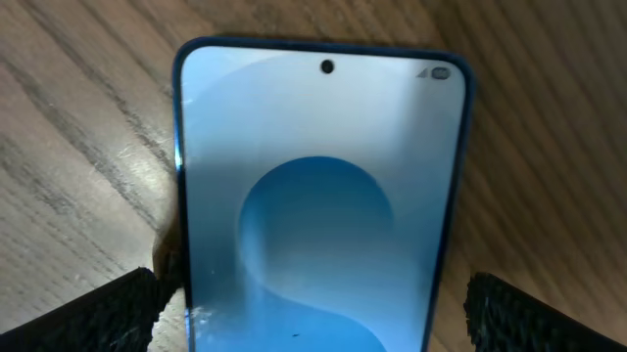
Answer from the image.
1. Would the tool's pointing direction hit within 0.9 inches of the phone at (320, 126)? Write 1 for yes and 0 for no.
0
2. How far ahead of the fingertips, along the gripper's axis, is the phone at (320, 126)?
10 millimeters
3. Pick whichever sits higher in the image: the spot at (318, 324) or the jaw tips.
the jaw tips
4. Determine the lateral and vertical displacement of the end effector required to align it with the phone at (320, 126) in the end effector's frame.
right 2 millimeters / up 47 millimeters
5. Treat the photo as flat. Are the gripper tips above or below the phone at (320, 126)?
below
